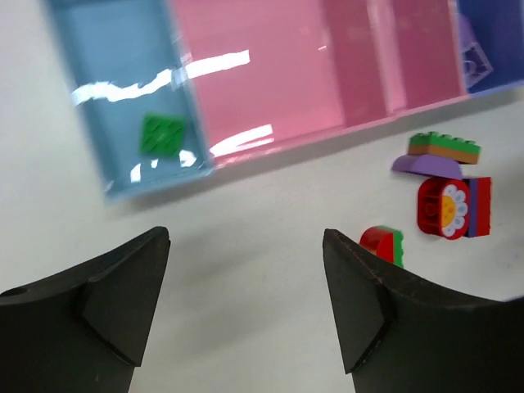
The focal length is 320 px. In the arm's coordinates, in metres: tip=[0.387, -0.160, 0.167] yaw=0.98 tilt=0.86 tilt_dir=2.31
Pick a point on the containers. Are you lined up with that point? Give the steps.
Containers: pixel (270, 82)
Going straight down, the gripper lands at: (205, 208)
Error right in the image ≈ 0.060 m
Error up in the image ≈ 0.117 m
Image right, in the arm's axes = (cos(yaw), sin(yaw)) = (cos(0.98), sin(0.98)) = (0.557, 0.830)
Image up, in the arm's axes = (-sin(yaw), cos(yaw)) = (-0.830, 0.557)
Move = error right × image right + error up × image up = 0.060 × (0.557, 0.830) + 0.117 × (-0.830, 0.557) = (-0.064, 0.115) m
Goal = tip + move = (0.387, -0.160) + (-0.064, 0.115) = (0.323, -0.045) m
Distance to move = √((-0.064)² + 0.115²) = 0.132 m
Lined up (within 0.02 m)? 0.132 ≥ 0.02, so no
